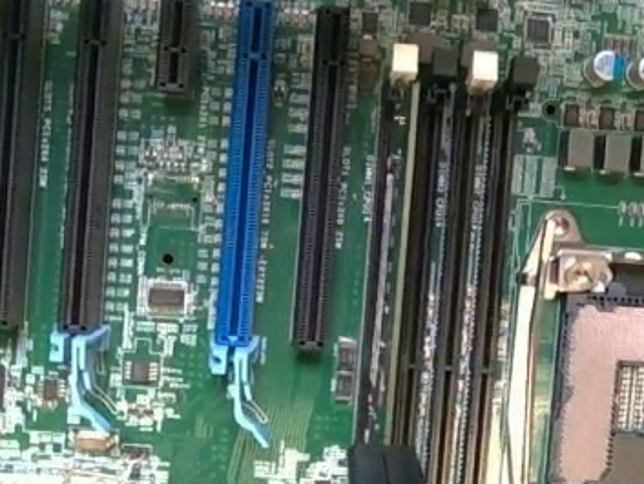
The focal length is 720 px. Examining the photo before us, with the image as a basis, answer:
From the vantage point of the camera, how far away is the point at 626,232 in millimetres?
202

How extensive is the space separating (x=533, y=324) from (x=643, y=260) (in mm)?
41

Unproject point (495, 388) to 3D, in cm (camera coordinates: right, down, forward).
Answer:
(4.8, 4.1, 20.3)

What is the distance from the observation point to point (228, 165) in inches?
7.37

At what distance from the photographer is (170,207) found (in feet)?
0.640

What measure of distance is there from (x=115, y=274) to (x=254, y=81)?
0.065 m

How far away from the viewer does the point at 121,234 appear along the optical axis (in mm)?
195

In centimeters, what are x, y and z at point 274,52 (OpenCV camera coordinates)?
(-1.3, -5.2, 19.3)

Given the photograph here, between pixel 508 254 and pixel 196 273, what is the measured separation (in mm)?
86

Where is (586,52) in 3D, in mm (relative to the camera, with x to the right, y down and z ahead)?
(74, -53, 198)

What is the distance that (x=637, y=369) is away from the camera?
20.4 cm

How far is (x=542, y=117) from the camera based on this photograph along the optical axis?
0.651 feet

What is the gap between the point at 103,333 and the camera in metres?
0.192

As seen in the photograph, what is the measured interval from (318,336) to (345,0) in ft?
0.299

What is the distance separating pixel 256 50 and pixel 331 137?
30 mm

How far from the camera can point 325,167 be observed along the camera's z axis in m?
0.189

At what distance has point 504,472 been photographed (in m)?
0.205

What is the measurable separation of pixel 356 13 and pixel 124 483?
0.141 m
